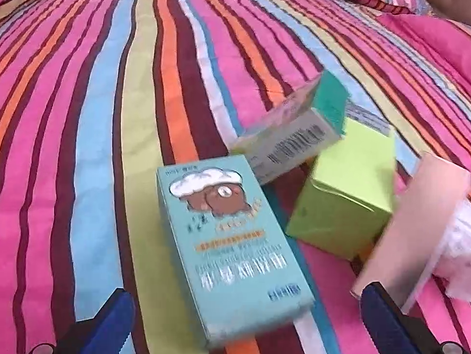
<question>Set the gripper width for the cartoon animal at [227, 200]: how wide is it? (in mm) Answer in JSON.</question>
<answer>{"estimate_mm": 30}</answer>
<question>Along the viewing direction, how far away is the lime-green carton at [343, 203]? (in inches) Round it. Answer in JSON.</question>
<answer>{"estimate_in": 6}</answer>
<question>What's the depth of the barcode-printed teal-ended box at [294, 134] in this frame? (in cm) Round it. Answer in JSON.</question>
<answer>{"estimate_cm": 15}</answer>
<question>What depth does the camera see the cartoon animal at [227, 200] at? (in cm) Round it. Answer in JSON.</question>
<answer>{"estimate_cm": 14}</answer>
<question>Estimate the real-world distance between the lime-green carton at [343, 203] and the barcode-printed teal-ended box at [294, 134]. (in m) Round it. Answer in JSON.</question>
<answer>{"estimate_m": 0.04}</answer>
